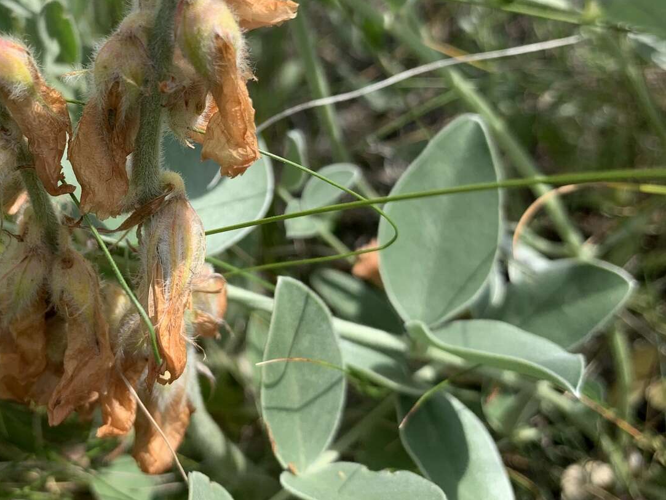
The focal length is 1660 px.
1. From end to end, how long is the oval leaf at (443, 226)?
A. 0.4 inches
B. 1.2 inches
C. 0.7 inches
B. 1.2 inches
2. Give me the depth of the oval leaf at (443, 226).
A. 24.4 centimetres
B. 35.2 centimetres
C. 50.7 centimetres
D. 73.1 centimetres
A. 24.4 centimetres
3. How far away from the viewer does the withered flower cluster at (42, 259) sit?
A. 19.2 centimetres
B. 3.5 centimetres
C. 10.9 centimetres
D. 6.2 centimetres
A. 19.2 centimetres
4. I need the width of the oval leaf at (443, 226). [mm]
16 millimetres
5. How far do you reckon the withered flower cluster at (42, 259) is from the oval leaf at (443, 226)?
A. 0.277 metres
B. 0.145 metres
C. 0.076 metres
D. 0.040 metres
C. 0.076 metres
